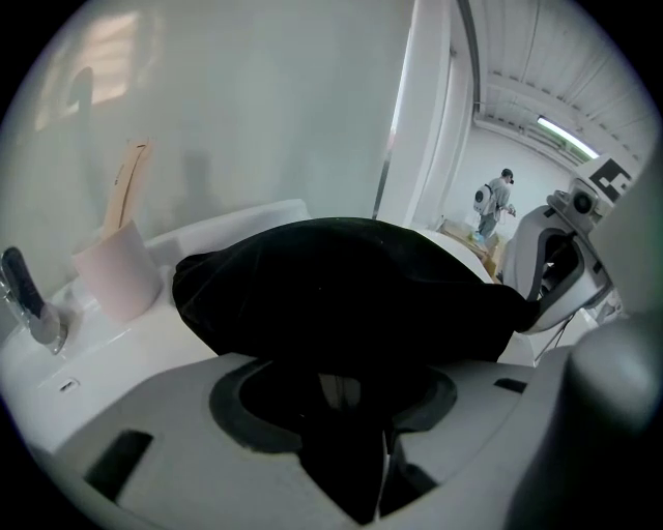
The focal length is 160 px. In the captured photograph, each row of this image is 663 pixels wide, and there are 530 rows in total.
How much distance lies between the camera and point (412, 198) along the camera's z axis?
2.881 feet

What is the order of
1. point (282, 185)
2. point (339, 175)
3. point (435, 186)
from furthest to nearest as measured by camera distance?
1. point (435, 186)
2. point (339, 175)
3. point (282, 185)

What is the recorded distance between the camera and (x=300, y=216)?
33.8 cm

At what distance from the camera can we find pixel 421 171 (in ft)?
2.541

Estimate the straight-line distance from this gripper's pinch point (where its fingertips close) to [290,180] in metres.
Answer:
0.464

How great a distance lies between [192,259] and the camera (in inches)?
7.56

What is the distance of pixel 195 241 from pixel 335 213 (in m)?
0.569

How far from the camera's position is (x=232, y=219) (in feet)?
0.792

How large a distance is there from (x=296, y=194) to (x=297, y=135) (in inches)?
7.09

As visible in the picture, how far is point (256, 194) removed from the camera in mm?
374

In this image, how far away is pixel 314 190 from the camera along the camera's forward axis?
20.82 inches

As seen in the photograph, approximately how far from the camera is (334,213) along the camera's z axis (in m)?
0.676

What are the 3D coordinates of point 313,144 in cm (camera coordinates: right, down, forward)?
(-5.5, -38.0, 42.6)

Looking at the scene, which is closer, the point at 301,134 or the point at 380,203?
the point at 301,134

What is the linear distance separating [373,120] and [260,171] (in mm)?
611

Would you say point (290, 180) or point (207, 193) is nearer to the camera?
point (207, 193)

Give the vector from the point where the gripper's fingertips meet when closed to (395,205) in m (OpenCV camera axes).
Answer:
(0.416, -0.437, 0.843)

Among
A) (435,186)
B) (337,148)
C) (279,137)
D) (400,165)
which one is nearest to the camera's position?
(279,137)

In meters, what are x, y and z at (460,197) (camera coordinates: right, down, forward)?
(2.389, -1.227, 2.271)

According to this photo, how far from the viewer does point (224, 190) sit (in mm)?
306

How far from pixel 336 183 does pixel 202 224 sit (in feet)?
1.702

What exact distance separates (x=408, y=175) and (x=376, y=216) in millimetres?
348

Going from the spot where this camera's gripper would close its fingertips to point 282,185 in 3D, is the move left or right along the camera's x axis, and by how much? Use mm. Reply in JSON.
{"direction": "left", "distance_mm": 150}

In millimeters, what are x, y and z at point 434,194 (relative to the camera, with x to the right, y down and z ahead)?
(1198, -805, 1528)

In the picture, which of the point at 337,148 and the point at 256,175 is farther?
the point at 337,148

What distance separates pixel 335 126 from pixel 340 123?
33 millimetres
